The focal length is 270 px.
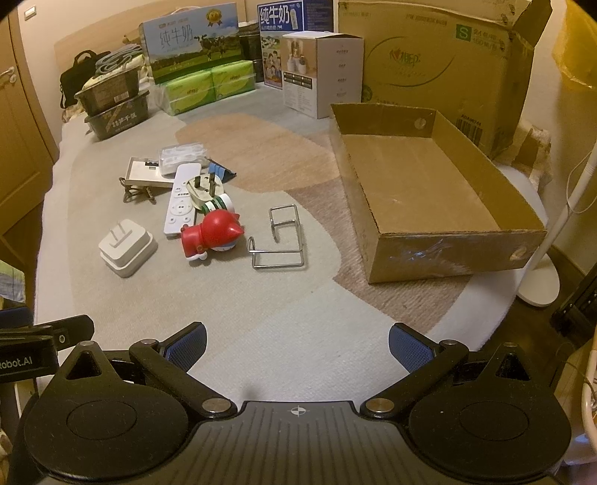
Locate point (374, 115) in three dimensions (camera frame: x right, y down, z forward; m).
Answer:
(0.139, -0.260, 0.444)

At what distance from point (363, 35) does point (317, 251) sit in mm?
506

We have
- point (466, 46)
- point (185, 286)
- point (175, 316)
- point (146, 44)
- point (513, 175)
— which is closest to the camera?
point (175, 316)

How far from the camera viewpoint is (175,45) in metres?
0.53

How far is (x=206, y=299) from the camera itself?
26.4cm

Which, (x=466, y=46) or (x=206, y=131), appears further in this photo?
(x=206, y=131)

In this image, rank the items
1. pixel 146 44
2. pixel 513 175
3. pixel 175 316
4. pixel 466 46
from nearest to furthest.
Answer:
1. pixel 175 316
2. pixel 466 46
3. pixel 513 175
4. pixel 146 44

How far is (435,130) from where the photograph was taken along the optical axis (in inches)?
17.68

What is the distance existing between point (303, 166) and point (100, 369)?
15.60 inches

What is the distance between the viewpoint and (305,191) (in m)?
0.37

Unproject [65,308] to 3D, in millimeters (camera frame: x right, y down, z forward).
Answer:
(-290, 63, 255)

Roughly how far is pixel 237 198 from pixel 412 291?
25.0 cm

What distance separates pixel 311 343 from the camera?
0.764ft

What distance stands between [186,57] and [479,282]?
2.738 feet

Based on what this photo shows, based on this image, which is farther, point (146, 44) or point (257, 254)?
point (146, 44)

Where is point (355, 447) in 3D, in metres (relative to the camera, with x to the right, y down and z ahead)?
(0.011, 0.037, 0.044)

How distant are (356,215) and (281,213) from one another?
9.5 centimetres

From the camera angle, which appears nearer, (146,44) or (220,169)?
(220,169)

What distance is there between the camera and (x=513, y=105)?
37.1 cm

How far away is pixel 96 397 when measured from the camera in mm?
49

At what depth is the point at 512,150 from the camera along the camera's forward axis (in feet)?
1.54

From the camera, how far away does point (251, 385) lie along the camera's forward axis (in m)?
0.21

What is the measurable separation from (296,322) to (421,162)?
1.118 feet
